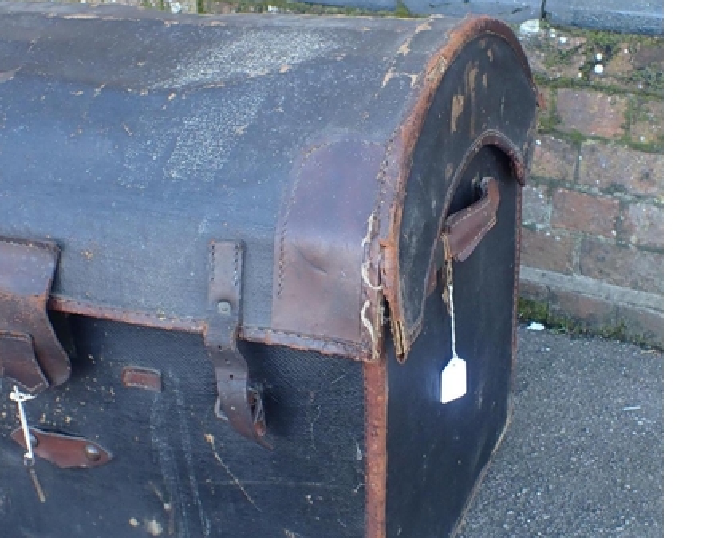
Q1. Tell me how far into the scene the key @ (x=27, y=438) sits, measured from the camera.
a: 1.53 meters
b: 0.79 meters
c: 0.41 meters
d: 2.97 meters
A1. a

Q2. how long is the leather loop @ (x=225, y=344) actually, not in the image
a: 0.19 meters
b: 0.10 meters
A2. a

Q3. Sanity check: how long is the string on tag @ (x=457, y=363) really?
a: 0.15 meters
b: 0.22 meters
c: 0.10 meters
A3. a

